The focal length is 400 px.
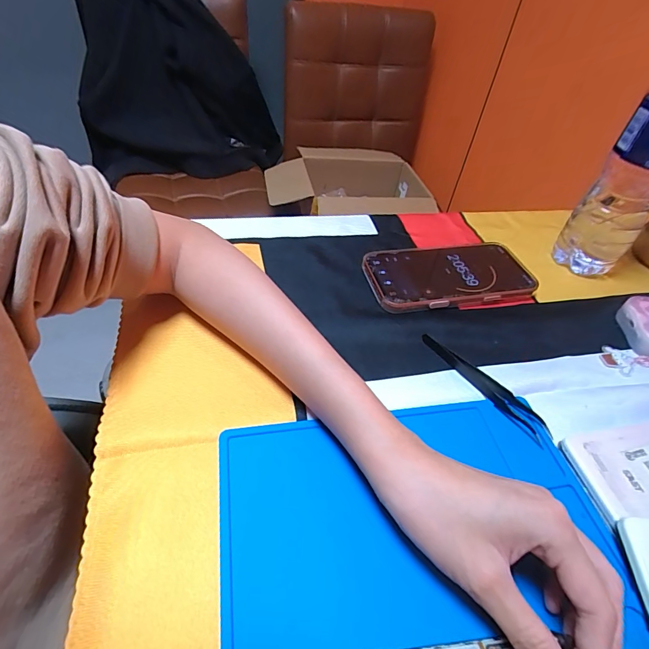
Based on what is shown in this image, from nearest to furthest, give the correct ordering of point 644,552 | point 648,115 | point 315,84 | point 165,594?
point 165,594 → point 644,552 → point 648,115 → point 315,84

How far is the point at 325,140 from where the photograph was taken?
3.992ft

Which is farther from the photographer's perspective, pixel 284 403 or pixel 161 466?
pixel 284 403

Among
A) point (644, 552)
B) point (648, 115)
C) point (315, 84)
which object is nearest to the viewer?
point (644, 552)

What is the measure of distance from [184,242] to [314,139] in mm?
1055

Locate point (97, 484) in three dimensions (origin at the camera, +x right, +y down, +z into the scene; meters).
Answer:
(-0.136, 0.096, 0.236)

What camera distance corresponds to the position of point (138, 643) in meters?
0.186

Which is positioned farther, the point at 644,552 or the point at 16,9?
the point at 16,9

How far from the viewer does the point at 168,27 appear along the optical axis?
101.6 centimetres

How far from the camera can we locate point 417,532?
0.649 ft

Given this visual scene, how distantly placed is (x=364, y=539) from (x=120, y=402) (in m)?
0.184

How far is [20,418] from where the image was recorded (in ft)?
0.719

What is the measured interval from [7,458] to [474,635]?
0.268 meters

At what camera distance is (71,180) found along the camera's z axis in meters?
0.232

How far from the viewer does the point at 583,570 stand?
0.178 metres

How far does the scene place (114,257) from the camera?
0.834 ft

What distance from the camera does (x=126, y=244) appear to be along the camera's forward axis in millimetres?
269

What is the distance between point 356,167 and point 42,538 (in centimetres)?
100.2

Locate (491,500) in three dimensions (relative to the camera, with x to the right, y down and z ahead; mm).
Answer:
(82, 87, 194)

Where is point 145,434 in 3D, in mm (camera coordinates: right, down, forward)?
(-117, 71, 258)

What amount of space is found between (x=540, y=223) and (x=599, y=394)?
26.9 cm

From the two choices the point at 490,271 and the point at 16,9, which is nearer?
the point at 490,271

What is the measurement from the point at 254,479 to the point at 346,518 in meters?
0.061
